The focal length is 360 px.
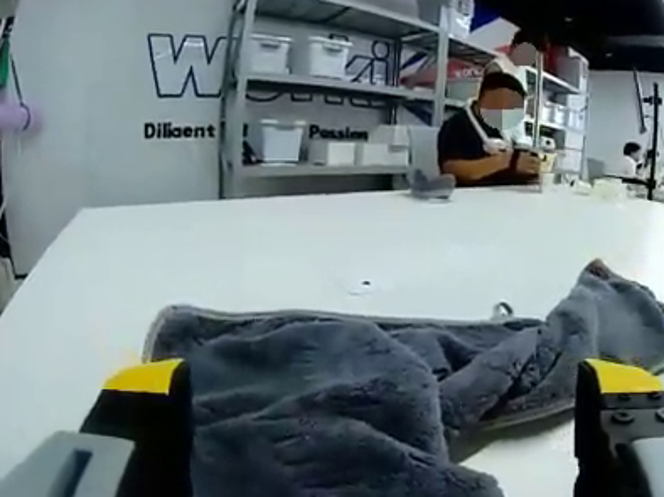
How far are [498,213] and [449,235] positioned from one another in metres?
0.302

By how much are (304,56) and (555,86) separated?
3.503 m

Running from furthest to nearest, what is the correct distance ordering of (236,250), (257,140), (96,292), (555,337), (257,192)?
(257,192), (257,140), (236,250), (96,292), (555,337)

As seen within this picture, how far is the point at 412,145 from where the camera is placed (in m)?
1.776

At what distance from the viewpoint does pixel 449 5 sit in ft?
7.578

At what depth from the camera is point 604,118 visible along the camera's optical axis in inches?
171.86

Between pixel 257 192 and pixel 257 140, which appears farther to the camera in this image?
pixel 257 192

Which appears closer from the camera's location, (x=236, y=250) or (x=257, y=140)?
(x=236, y=250)

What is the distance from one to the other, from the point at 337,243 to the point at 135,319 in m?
0.369

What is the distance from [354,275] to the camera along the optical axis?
0.480m

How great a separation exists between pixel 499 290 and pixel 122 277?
1.658 ft

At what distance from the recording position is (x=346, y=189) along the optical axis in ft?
9.794

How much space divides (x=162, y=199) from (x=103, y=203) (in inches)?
17.81

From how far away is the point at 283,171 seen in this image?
2.068m

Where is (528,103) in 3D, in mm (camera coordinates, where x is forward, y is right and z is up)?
(3314, 2183, 1615)

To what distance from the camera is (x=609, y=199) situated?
3.904 ft

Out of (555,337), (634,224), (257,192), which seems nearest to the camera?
(555,337)

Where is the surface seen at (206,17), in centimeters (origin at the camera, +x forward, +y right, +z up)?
(204.9, -98.7, 158.5)

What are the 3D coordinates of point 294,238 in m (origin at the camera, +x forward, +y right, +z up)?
(0.635, -0.068, 0.017)

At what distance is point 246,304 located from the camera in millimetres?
393

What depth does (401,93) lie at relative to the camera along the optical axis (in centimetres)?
227.8

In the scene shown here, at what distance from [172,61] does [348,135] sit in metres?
1.576

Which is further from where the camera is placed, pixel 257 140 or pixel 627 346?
pixel 257 140
